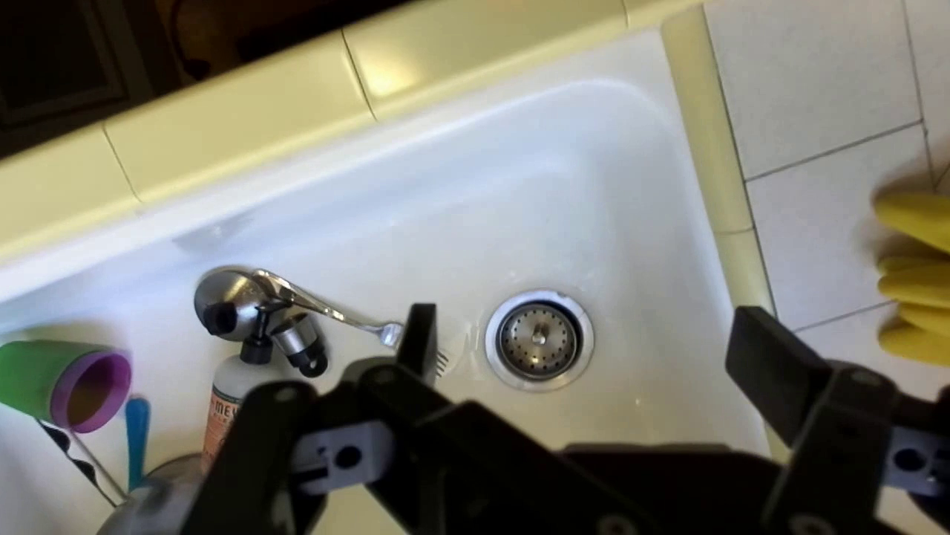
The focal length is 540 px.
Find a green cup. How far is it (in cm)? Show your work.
Position in the image: (90, 387)
Opposite edges: (60, 429), (67, 341)
Size in the image = √((67 − 60)² + (429 − 341)²) = 88 px
Physical size ≈ 8.4 cm
Depth = focal length × physical size / size in the image = 540 × 8.4 / 88 = 51.5 cm
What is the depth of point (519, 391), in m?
0.554
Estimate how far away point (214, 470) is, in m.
0.088
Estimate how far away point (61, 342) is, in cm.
54.2
